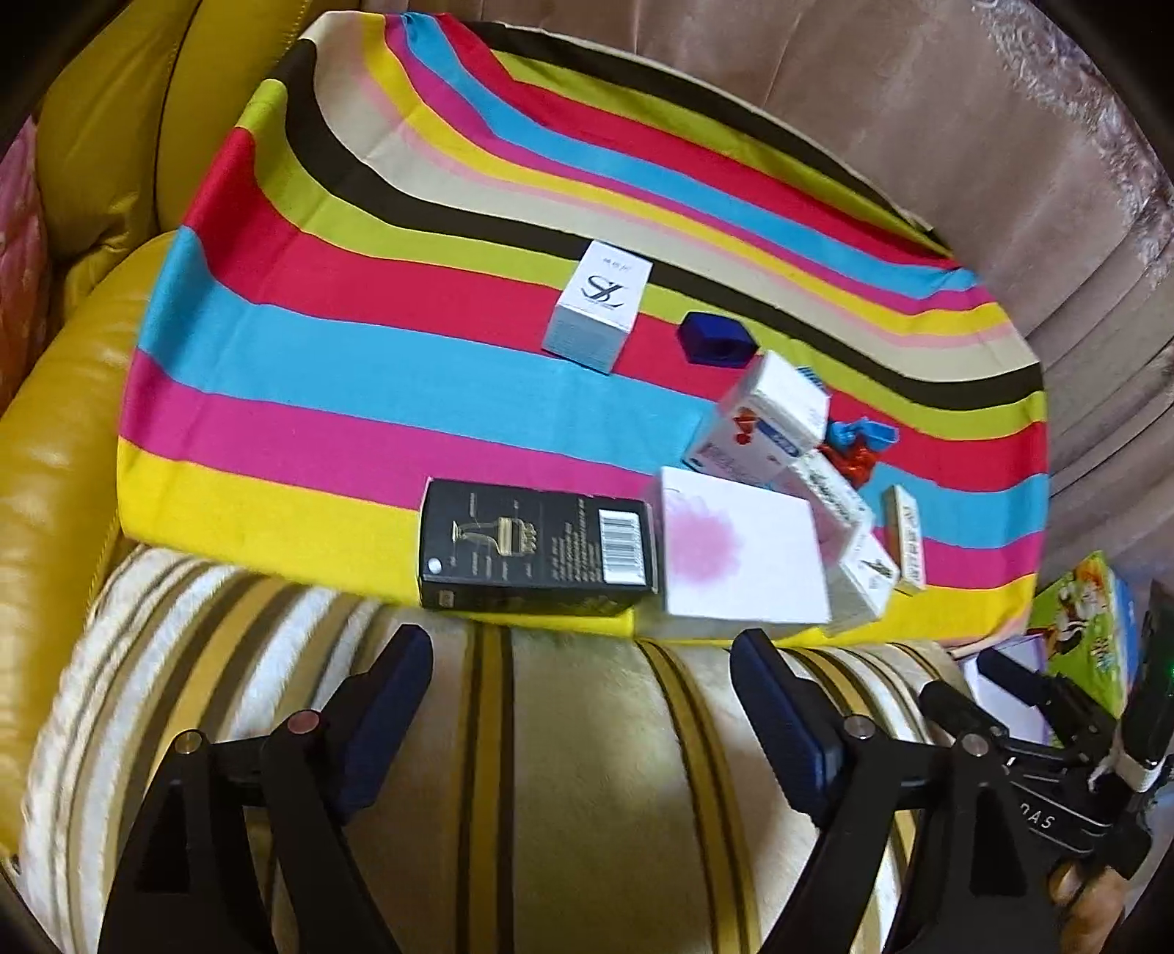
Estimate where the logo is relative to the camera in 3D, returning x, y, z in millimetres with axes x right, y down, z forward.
14, -121, 229
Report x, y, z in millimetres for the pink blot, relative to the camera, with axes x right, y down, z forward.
50, 14, 178
